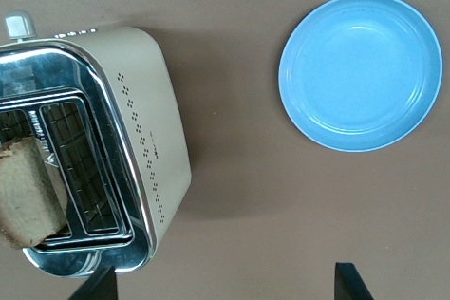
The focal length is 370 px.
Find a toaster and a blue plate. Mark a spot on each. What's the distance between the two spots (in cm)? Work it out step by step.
Toaster: pixel (148, 139), depth ~ 38.9 cm
Blue plate: pixel (362, 70), depth ~ 46.7 cm
Offset in the image plane ~ 26.4 cm
Depth offset = 46.7 - 38.9 = 7.8 cm
Total distance = sqrt(offset in the image plane**2 + depth offset**2) = sqrt(26.4**2 + 7.8**2) = 27.5 cm
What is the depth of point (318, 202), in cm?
54.7
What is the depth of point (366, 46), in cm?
45.6
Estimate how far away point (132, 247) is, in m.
0.381
